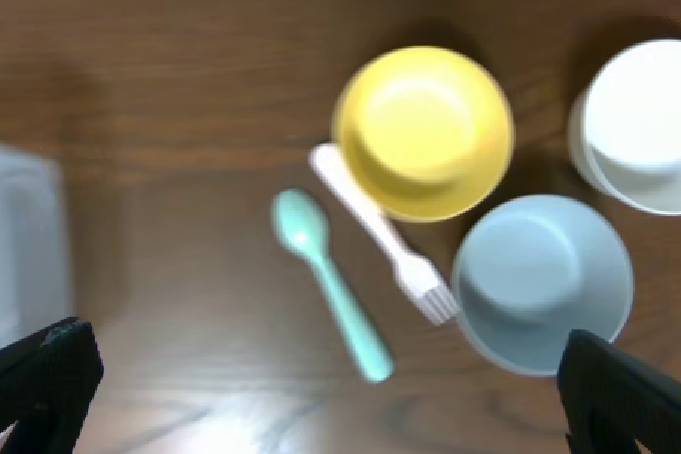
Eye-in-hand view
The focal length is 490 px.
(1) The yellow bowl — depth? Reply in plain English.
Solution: In this image, the depth of the yellow bowl is roughly 36.9 cm.
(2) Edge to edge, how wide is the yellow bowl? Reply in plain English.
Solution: The yellow bowl is approximately 11.6 cm in width.
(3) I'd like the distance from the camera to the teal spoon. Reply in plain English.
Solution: The z-distance from the camera to the teal spoon is 36.6 cm.
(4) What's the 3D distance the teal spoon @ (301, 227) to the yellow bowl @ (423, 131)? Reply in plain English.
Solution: Going straight from the teal spoon @ (301, 227) to the yellow bowl @ (423, 131) covers 11.8 cm.
